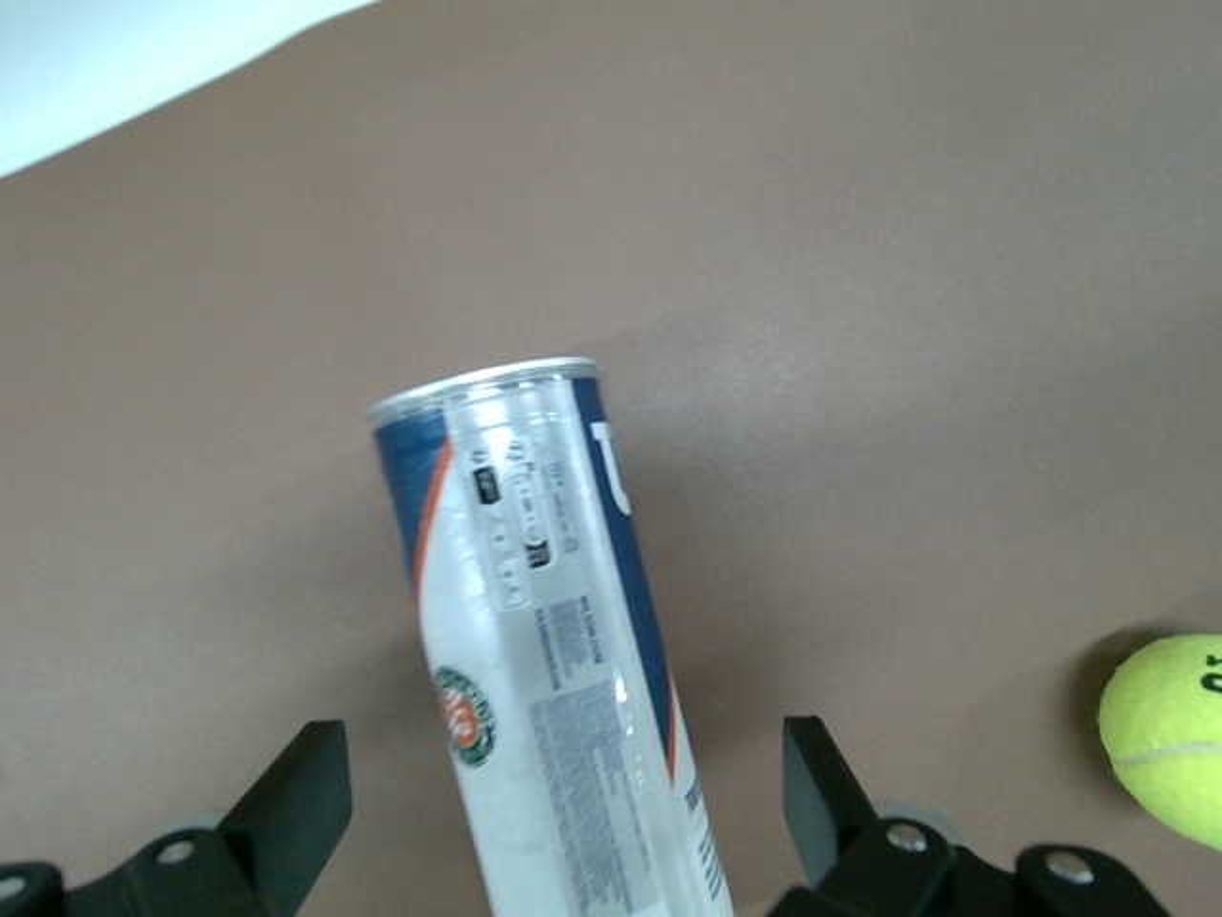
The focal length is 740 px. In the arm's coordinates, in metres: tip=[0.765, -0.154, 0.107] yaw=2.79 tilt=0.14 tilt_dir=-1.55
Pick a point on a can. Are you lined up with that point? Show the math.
Can: at (575, 765)
Spot straight below the gripper: (584, 673)
Offset right in the image ≈ -0.002 m
Offset up in the image ≈ -0.025 m
Image right, in the arm's axes = (cos(yaw), sin(yaw)) = (cos(2.79), sin(2.79)) = (-0.939, 0.344)
Image up, in the arm's axes = (-sin(yaw), cos(yaw)) = (-0.344, -0.939)
Move = offset right × image right + offset up × image up = -0.002 × (-0.939, 0.344) + (-0.025) × (-0.344, -0.939) = (0.010, 0.023) m
New position = tip + move = (0.765, -0.154) + (0.010, 0.023) = (0.775, -0.131) m
Distance to move = √(0.010² + 0.023²) = 0.025 m
Lined up (within 0.02 m)? 0.025 ≥ 0.02, so no
